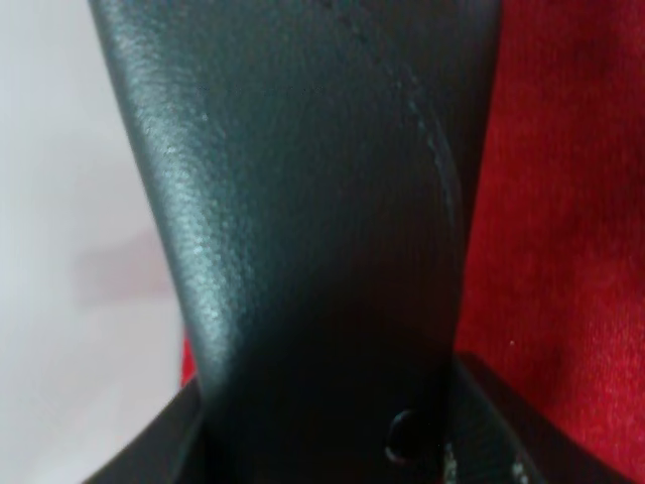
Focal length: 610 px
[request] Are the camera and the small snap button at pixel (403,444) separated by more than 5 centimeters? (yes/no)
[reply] yes
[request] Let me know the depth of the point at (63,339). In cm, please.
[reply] approximately 26.6 centimeters
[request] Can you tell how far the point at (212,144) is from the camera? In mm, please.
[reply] approximately 86 millimeters
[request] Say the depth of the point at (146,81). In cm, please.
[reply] approximately 8.4 centimeters
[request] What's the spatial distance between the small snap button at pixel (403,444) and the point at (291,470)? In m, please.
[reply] approximately 0.017 meters
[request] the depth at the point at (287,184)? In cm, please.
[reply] approximately 8.7 centimeters
